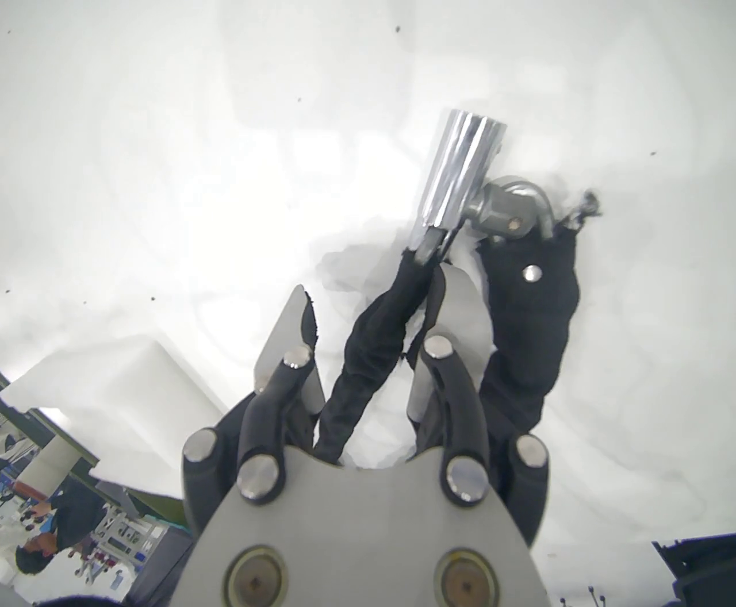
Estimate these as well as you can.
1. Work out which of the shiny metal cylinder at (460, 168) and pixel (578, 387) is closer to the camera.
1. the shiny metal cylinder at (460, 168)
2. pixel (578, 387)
1.
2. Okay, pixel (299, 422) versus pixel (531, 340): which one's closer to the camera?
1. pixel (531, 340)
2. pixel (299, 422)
2.
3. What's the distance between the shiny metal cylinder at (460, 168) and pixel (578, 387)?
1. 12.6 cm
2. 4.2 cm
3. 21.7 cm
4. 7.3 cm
1.
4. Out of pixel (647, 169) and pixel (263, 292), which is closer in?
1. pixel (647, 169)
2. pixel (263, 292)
1.
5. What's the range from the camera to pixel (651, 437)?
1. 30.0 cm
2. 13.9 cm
2.
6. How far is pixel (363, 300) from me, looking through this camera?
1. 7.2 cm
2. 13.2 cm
2.
